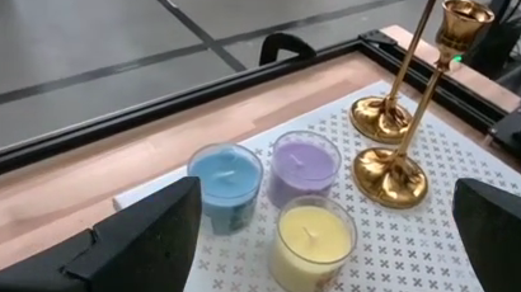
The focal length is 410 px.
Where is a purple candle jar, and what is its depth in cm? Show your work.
Position in the image: (306, 159)
Edge pixels: (270, 167), (336, 174)
Apparent span = sqrt((336 - 270)^2 + (174 - 167)^2) = 66 px
Physical span ≈ 4.8 cm
Depth = focal length * physical span / apparent span = 410 * 4.8 / 66 = 29.8 cm
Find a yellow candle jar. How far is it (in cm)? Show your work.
Position in the image: (315, 241)
Edge pixels: (287, 290), (331, 201)
Apparent span = sqrt((331 - 287)^2 + (290 - 201)^2) = 99 px
Physical span ≈ 6.3 cm
Depth = focal length * physical span / apparent span = 410 * 6.3 / 99 = 26.1 cm
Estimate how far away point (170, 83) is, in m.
2.061
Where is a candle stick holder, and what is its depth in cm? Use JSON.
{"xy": [380, 117], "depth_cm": 40.8}
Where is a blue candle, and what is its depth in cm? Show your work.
Position in the image: (225, 164)
Edge pixels: (216, 145), (245, 225)
Apparent span = sqrt((245 - 216)^2 + (225 - 145)^2) = 85 px
Physical span ≈ 6.0 cm
Depth = focal length * physical span / apparent span = 410 * 6.0 / 85 = 28.9 cm
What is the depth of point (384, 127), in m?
0.401
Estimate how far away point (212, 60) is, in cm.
228.7
